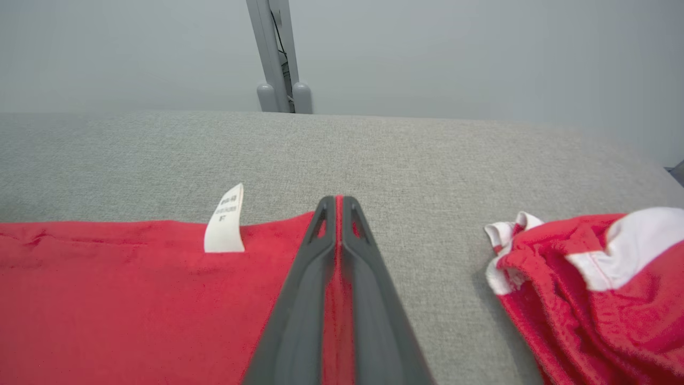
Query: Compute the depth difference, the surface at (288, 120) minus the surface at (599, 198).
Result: About 8.9 centimetres
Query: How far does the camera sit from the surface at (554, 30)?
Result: About 44.3 centimetres
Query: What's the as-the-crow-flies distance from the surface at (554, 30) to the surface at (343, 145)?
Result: About 47.5 centimetres
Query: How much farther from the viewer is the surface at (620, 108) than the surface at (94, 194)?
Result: About 32.4 centimetres
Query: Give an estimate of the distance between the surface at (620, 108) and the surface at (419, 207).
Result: About 65.6 centimetres
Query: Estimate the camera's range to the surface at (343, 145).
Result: About 25.7 centimetres
